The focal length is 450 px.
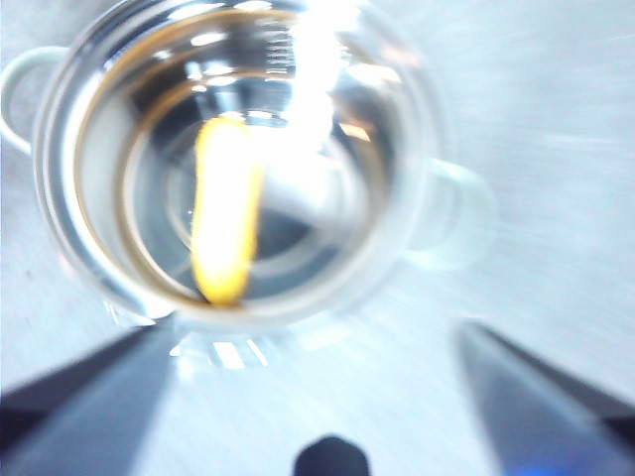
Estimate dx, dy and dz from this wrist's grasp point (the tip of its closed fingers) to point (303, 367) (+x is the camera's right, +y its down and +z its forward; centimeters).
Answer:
(-2.0, 8.4, 26.6)

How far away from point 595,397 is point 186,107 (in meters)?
0.320

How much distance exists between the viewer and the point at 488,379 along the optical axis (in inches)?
3.95

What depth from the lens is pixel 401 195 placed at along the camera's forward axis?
12.18 inches

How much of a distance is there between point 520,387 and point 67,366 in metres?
0.085

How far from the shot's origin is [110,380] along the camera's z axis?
0.268 feet

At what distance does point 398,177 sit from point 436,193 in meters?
0.124

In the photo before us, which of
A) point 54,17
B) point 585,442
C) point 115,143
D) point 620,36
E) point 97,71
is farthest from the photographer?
point 620,36

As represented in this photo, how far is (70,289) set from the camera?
1.236 ft

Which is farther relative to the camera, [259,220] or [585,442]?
[259,220]

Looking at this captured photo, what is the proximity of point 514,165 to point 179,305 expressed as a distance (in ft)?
1.116

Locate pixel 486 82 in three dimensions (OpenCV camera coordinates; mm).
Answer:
(161, -154, 450)

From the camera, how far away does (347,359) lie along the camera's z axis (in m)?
0.394

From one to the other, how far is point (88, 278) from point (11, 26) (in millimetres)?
301

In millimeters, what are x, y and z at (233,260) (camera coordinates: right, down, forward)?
(-63, 16, 306)

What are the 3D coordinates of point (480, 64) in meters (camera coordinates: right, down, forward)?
(0.156, -0.173, 0.452)

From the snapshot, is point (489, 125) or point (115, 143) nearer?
point (115, 143)

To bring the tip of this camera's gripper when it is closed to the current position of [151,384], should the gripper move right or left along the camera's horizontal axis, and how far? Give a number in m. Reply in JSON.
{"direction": "left", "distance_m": 0.040}

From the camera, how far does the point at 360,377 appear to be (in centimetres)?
39.3

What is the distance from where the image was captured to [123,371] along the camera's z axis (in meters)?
0.087

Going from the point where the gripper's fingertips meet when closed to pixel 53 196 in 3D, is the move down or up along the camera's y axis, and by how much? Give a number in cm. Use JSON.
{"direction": "up", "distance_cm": 5.1}

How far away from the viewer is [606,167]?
1.464 ft

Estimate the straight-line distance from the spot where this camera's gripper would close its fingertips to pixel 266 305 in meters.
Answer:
0.164

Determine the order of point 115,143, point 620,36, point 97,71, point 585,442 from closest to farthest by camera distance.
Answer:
point 585,442, point 97,71, point 115,143, point 620,36

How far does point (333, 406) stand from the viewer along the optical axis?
0.387 meters

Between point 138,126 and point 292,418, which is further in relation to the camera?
point 292,418

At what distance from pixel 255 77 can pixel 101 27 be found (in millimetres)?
106
